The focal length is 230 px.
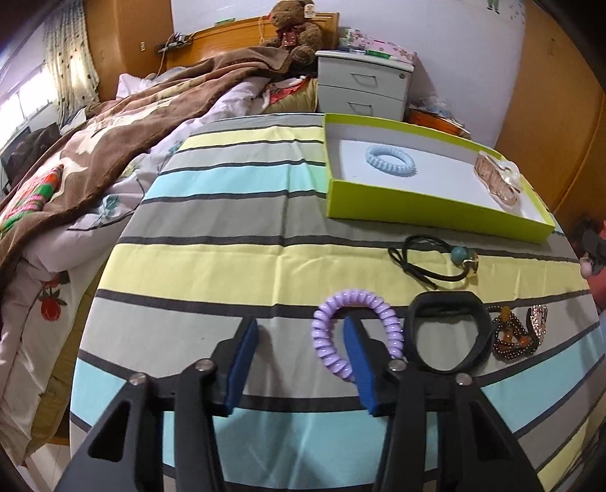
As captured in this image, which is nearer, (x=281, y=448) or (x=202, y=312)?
(x=281, y=448)

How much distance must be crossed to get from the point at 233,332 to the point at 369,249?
0.102 meters

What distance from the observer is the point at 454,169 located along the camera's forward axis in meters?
0.227

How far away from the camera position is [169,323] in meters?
0.122

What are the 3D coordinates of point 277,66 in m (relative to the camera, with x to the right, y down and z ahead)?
(-0.097, -0.856, 0.759)

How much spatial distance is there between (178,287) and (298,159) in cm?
16.6

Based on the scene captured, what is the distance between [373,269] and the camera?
145 millimetres

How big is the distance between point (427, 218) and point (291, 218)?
106mm

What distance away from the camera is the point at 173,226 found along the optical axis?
0.552 ft

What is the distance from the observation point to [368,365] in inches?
3.06

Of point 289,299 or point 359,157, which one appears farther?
point 359,157

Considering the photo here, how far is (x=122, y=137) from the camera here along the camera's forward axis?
0.403m

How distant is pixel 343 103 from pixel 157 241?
0.988m

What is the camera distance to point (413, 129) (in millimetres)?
230

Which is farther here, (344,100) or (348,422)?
(344,100)

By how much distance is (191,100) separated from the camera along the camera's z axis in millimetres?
592

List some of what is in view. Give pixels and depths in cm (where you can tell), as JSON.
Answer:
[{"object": "purple spiral hair tie", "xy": [322, 333]}, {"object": "brown blanket", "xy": [113, 151], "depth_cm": 36.7}, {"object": "black cord tie", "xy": [436, 265]}, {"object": "striped table", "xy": [227, 265], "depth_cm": 14.6}, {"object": "bead bracelet", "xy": [511, 340]}, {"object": "black band", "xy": [447, 333]}]

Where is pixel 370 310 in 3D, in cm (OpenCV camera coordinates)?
(4.1, 2.9, 12.9)
